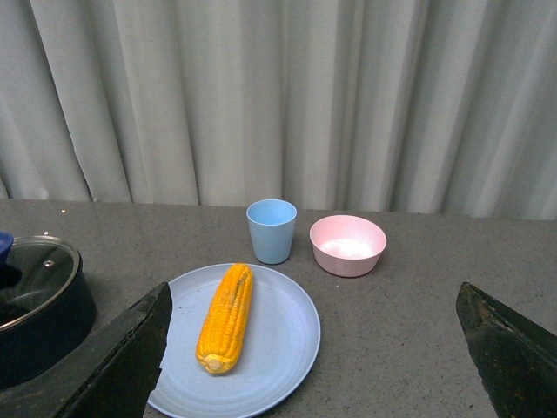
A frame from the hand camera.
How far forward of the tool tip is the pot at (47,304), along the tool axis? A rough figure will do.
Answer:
7 inches or so.
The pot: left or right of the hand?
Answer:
Left, as far as I can tell.
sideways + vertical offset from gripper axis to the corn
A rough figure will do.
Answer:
Adjust 3 inches left and 9 inches down.
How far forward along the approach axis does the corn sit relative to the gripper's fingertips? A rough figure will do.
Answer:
7 inches more.
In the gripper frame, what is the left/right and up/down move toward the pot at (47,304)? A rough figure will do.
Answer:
Move 10 inches left and 8 inches down.
